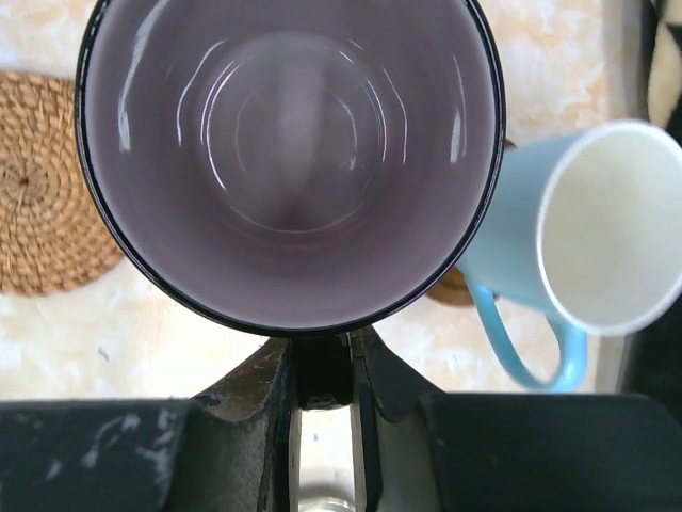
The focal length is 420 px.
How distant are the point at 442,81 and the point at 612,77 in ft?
0.872

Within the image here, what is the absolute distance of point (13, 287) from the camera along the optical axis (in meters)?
0.208

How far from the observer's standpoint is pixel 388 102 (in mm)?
113

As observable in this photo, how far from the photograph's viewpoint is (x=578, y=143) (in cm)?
15.8

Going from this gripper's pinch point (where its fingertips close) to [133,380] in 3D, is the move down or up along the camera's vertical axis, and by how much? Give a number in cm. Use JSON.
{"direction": "down", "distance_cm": 4.7}

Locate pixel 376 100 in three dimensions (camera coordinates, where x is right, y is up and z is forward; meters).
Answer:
(0.010, 0.044, 0.114)

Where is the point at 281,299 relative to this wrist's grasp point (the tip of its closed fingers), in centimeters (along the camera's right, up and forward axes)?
(-1.0, 1.1, -5.3)

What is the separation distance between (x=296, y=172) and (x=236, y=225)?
2.3 centimetres

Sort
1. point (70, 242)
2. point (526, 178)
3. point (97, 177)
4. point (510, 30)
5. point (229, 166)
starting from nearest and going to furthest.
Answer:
1. point (97, 177)
2. point (229, 166)
3. point (526, 178)
4. point (70, 242)
5. point (510, 30)

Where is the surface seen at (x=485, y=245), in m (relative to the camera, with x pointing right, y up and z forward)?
(0.069, 0.006, 0.200)

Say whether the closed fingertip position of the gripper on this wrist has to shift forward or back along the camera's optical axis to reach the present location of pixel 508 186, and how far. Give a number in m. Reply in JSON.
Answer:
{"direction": "forward", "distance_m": 0.034}

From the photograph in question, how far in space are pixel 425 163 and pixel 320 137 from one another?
3.2 cm

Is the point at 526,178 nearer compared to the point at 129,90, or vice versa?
the point at 129,90

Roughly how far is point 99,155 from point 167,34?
0.032 m

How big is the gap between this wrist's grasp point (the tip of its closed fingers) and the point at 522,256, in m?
0.083

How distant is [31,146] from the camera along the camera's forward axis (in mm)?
202

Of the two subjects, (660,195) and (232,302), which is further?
(660,195)

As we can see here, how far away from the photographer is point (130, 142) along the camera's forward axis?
3.68 inches

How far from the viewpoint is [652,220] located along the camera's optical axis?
0.609 feet

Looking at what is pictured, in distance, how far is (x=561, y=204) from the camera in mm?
214

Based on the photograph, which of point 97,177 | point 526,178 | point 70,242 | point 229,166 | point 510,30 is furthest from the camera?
point 510,30

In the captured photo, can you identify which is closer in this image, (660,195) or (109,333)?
(660,195)

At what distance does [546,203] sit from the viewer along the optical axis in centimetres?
15.6

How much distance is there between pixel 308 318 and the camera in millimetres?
92

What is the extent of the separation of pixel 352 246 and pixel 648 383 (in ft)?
0.973

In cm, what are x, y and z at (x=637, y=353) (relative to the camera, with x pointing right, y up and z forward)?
(21.9, -6.9, 30.4)
